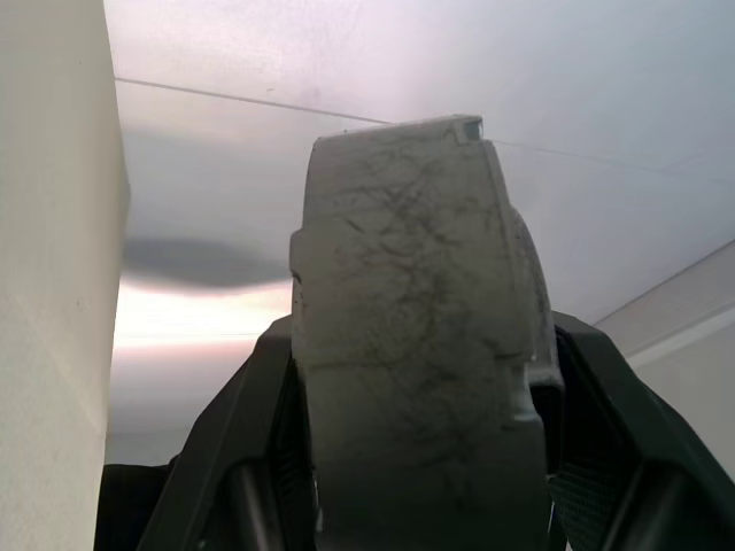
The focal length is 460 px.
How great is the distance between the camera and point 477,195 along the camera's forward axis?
0.226 feet

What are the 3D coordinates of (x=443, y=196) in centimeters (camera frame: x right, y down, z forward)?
(1.2, -1.2, 7.0)

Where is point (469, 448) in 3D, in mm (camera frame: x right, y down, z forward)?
(13, 23, 59)

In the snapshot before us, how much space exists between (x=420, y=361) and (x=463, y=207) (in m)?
0.02

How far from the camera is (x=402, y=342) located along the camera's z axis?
0.06m

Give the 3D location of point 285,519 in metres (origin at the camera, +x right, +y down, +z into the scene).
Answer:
(-0.011, 0.033, 0.062)

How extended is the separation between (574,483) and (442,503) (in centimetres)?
2.4

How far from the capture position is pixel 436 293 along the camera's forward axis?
0.206ft

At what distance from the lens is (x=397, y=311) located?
62 millimetres

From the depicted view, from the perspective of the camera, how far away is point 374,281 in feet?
0.21

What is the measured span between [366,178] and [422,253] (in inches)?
0.67

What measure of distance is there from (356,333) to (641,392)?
4.2cm

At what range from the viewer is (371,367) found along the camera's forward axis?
0.200 ft

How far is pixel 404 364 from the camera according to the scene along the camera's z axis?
61 millimetres

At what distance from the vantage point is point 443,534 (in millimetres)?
58

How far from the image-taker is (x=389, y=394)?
2.39 inches
